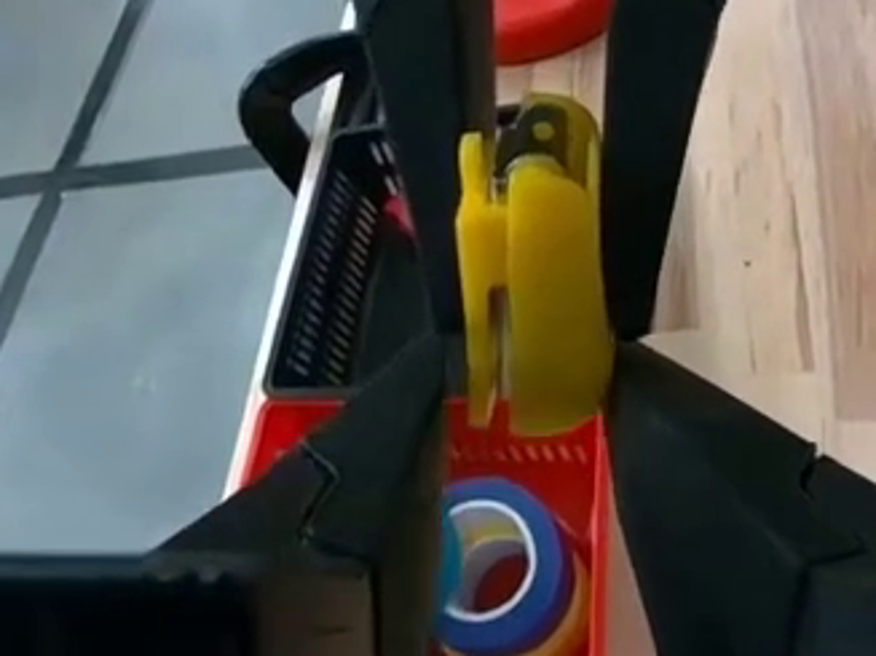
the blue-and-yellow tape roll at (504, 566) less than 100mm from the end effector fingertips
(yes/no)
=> no
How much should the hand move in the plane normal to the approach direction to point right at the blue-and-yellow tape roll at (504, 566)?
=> right by 11mm and down by 169mm
